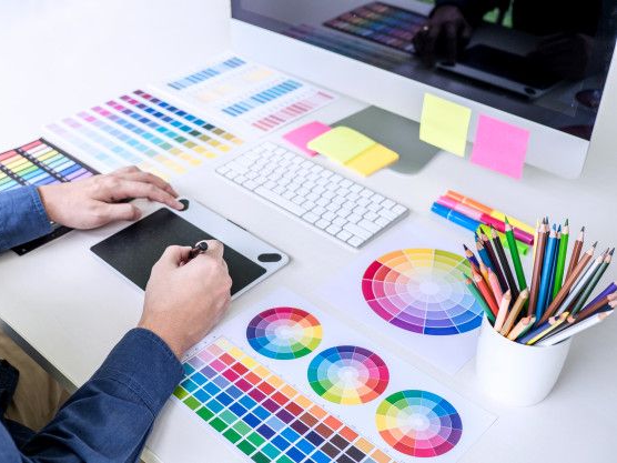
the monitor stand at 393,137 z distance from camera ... 155.2 cm
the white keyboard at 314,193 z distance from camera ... 143.5 cm
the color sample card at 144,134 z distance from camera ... 159.2 cm
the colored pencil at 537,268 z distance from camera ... 112.7 cm
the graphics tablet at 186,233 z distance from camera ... 137.9 cm
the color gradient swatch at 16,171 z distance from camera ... 150.6 cm
